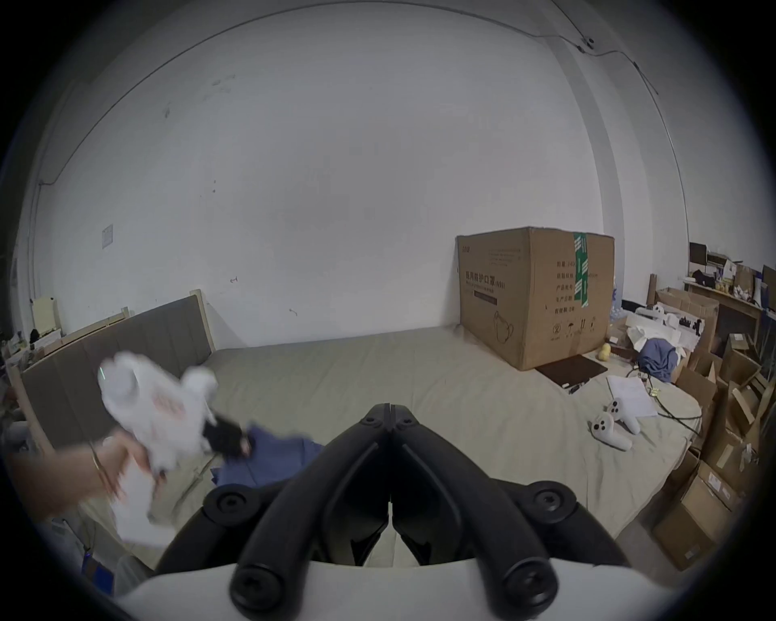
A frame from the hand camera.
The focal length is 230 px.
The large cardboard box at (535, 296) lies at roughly 642 mm from the camera.
